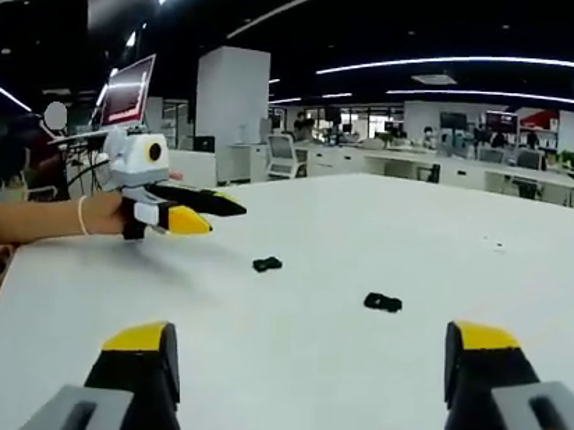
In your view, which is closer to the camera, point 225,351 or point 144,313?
point 225,351

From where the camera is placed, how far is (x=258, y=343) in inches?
7.95

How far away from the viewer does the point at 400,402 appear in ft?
0.455

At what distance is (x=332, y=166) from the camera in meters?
3.173

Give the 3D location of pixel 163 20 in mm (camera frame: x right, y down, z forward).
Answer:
(-1981, -2960, 3555)

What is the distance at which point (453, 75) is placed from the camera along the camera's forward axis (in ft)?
13.915

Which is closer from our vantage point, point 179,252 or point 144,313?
point 144,313

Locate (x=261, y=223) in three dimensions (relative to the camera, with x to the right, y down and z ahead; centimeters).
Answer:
(-4.3, 1.4, 49.8)

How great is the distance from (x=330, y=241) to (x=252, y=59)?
18.153 feet

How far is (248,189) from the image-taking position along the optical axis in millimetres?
806

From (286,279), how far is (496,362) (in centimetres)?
24.4

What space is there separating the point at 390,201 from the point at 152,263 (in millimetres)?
555

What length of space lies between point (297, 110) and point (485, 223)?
5.428 metres

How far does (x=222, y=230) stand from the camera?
1.506 feet

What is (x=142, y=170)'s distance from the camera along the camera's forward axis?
13.31 inches

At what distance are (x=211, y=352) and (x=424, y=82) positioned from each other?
539.1 centimetres

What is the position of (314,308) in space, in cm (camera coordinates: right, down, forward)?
(2.3, 8.2, 24.9)

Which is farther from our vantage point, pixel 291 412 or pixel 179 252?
pixel 179 252

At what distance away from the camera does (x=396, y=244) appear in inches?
15.61

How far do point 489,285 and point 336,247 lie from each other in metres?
0.205

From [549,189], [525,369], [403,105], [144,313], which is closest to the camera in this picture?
[525,369]

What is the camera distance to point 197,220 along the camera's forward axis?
0.301 meters

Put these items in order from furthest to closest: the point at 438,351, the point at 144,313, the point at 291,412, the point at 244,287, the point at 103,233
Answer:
the point at 103,233, the point at 244,287, the point at 144,313, the point at 438,351, the point at 291,412
